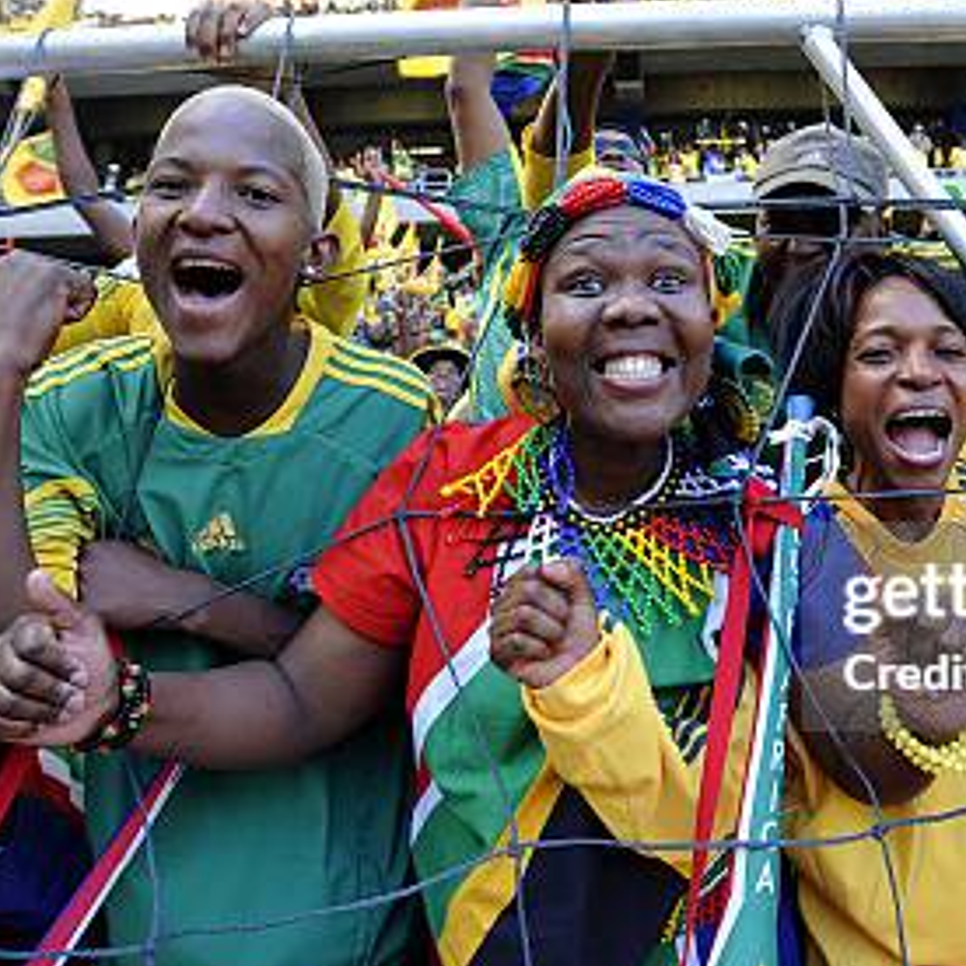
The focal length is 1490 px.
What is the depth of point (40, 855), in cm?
126.2
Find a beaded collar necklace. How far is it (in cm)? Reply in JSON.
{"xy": [621, 544], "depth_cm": 122.2}
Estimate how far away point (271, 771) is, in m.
1.253
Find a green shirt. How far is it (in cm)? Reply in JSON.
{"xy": [260, 551], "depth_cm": 133.3}
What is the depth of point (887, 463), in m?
1.332
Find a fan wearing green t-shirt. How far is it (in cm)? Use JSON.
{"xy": [190, 544], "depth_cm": 133.6}
